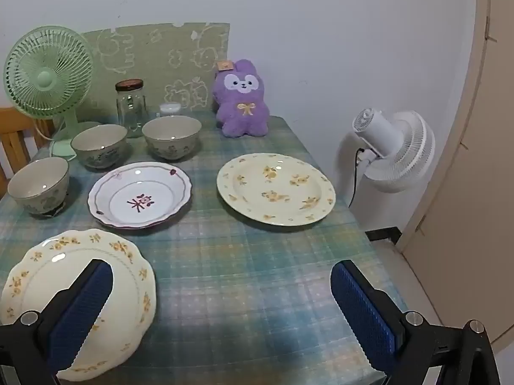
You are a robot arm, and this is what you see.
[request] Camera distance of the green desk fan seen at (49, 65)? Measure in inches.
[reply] 16.0 inches, roughly.
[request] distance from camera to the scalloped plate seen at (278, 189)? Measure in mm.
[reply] Close to 474 millimetres.
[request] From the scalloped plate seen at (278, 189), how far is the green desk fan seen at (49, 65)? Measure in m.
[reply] Around 0.523 metres, point to point.
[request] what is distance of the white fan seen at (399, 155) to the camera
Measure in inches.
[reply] Approximately 25.7 inches.
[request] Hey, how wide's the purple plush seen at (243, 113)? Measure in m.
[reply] Best guess: 0.117 metres.
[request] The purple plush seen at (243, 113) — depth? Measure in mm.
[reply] Its depth is about 626 millimetres.
